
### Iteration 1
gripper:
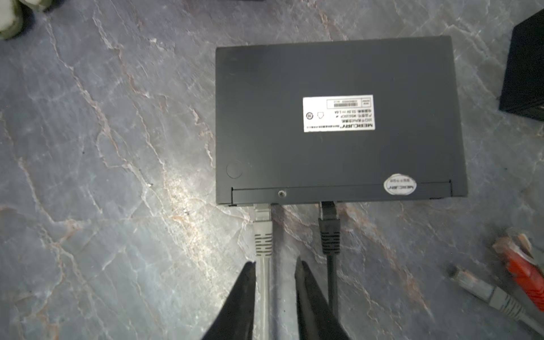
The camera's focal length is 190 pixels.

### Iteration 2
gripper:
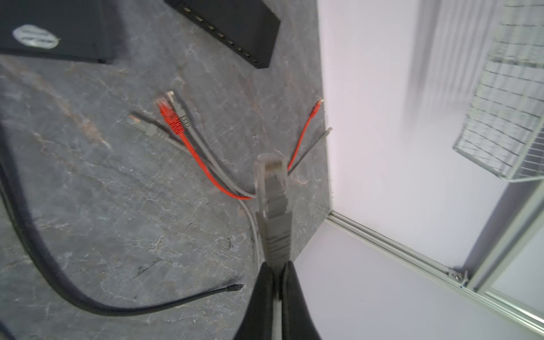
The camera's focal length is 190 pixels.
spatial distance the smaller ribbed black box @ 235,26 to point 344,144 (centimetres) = 39.9
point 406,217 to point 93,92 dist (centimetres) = 67.6
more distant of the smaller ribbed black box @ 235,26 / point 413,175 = point 413,175
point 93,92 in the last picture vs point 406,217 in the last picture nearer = point 93,92 in the last picture
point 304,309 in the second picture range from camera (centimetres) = 6.2
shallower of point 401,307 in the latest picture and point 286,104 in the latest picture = point 286,104 in the latest picture
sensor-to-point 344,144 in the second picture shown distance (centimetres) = 53.2
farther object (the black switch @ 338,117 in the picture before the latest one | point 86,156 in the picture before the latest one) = point 86,156 in the picture before the latest one
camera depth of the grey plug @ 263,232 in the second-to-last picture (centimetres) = 12.6
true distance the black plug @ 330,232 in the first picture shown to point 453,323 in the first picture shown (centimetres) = 11.1
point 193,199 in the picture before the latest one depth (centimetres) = 14.7
